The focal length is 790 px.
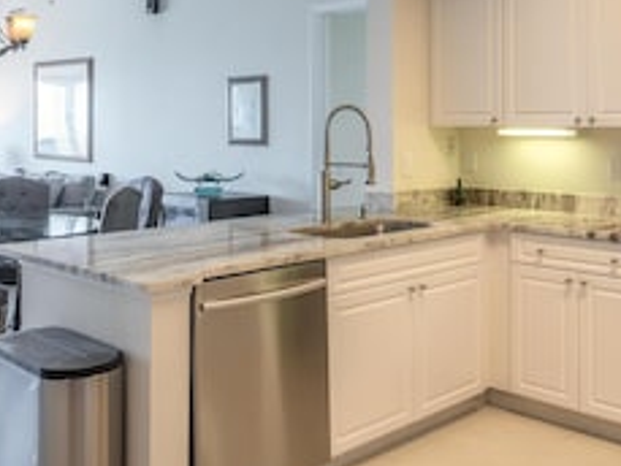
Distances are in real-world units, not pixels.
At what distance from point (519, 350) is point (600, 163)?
1048 millimetres

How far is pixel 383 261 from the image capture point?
3330 millimetres

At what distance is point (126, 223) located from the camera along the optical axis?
474 cm

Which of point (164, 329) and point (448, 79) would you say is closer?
point (164, 329)

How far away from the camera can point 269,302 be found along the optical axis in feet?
9.27

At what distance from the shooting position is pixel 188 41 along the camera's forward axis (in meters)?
6.66

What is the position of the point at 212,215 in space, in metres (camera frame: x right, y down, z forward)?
(-0.72, -0.16, 5.88)

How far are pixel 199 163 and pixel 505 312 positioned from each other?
3.55 metres

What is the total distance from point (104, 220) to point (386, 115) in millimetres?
1759

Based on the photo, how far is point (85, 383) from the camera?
2.48 meters

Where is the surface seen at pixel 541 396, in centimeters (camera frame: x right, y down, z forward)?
(107, 73, 377)

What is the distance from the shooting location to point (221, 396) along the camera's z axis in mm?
2736

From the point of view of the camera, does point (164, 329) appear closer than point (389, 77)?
Yes

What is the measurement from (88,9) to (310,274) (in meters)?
5.83

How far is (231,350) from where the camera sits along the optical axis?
274 centimetres

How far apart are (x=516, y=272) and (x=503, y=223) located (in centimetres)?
24

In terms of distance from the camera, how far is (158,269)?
2584mm

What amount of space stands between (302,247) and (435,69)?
1.73 meters

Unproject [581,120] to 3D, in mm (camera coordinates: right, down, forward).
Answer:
(1292, -546, 3689)

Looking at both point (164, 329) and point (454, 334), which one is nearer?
point (164, 329)

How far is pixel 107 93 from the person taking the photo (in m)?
7.63
